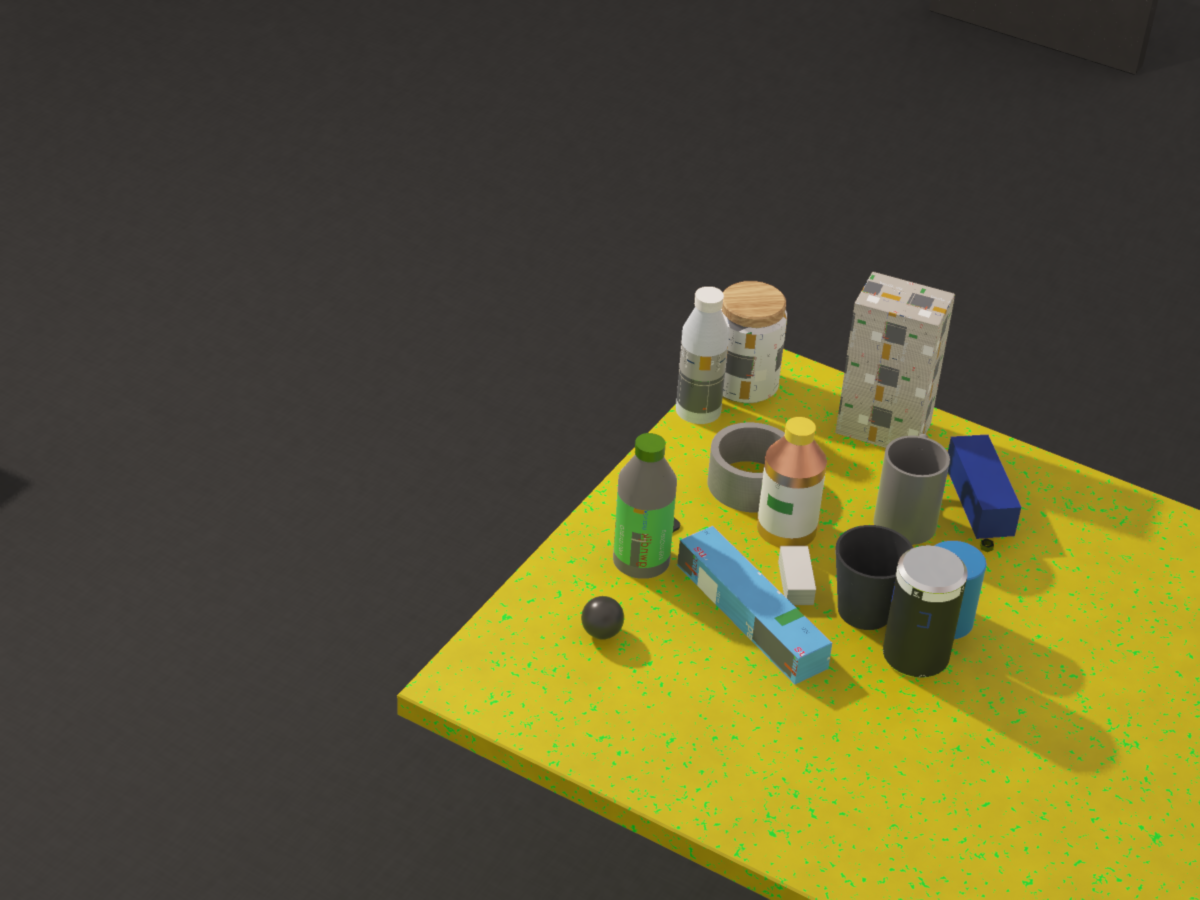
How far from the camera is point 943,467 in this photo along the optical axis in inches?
87.24

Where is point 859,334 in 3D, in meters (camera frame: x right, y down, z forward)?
(0.277, -0.123, 2.280)

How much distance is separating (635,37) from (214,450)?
1.518m

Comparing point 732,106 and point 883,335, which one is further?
point 732,106

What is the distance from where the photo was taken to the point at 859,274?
12.359 feet

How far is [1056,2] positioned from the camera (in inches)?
171.63

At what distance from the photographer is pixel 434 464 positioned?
3.317 m

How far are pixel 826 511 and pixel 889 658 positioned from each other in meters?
0.233

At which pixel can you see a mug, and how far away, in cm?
(912, 487), 218.6 cm

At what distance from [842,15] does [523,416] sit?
4.984 ft

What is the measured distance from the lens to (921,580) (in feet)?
6.610

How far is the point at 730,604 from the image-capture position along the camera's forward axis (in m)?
2.126

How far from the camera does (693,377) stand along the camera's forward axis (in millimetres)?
2335

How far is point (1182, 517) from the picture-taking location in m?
2.289

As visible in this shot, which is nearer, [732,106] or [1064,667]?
[1064,667]

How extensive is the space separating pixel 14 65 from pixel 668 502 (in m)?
2.526

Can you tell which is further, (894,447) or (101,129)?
(101,129)

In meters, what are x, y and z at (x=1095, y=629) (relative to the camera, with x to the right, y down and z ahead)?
(0.499, 0.181, 2.150)

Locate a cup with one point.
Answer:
(867, 574)
